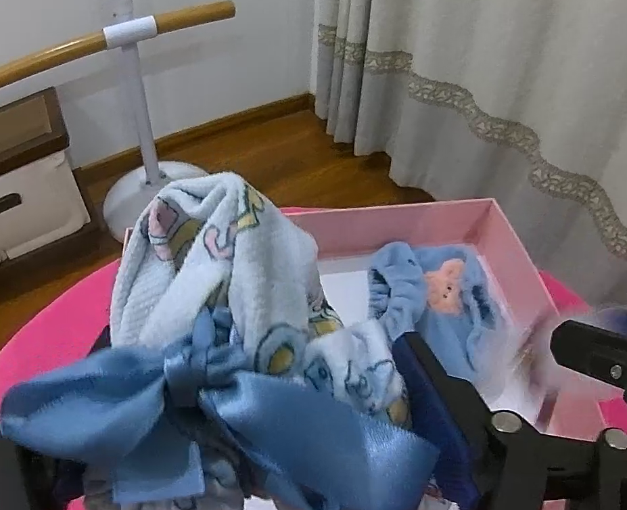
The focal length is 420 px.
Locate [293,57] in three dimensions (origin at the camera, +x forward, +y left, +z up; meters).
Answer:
(1.564, 0.066, 0.782)

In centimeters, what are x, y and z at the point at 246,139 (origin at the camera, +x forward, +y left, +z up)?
(157.4, 25.2, 44.1)

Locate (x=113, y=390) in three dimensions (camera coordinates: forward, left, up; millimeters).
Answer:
(70, 36, -26)

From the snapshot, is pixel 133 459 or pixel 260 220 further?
pixel 260 220

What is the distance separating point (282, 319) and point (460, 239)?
0.318 metres

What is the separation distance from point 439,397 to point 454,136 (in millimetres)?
1195

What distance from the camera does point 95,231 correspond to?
1.200 meters

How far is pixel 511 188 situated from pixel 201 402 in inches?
45.35

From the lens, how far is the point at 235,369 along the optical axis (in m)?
0.079

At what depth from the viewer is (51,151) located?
2.935ft

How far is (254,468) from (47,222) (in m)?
1.209

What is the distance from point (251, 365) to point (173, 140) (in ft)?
5.167

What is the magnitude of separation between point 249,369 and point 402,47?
4.231ft

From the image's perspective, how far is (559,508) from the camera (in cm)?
21.2

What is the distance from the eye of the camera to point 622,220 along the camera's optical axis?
2.534 feet

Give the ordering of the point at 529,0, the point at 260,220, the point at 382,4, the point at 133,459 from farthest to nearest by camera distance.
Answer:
the point at 382,4 → the point at 529,0 → the point at 260,220 → the point at 133,459

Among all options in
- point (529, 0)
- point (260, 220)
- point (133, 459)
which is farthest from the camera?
point (529, 0)

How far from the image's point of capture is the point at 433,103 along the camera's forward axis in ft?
3.738

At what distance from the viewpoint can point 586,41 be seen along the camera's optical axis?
2.194 ft

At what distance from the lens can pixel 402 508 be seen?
0.071m

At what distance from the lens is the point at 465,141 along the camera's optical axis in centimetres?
111.8

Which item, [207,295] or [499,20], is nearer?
[207,295]

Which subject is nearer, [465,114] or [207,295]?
[207,295]
